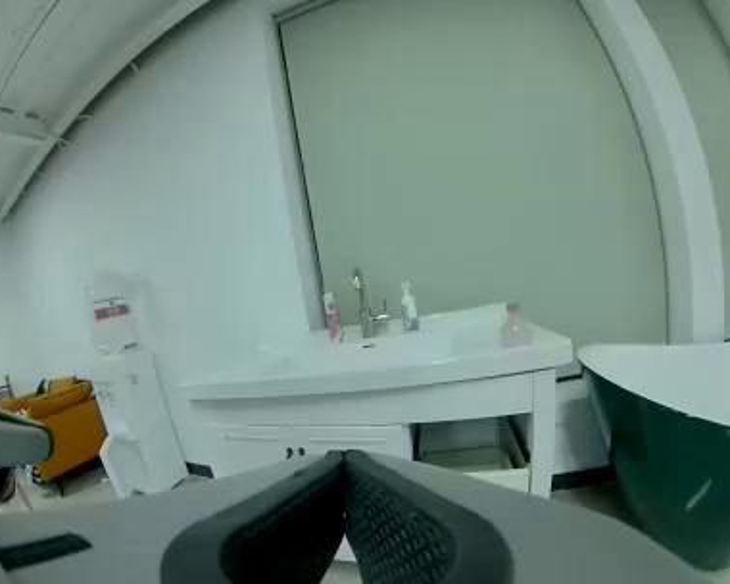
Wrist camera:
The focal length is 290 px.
Q: If I'm looking through this camera, how far away is point (269, 340) (metres)?
A: 1.24 m.
Q: Next: point (208, 114) or point (104, 121), which is closer to the camera?
A: Point (208, 114).
Q: How far does point (269, 340) sit from point (590, 129) (metres)?
A: 1.72 m.
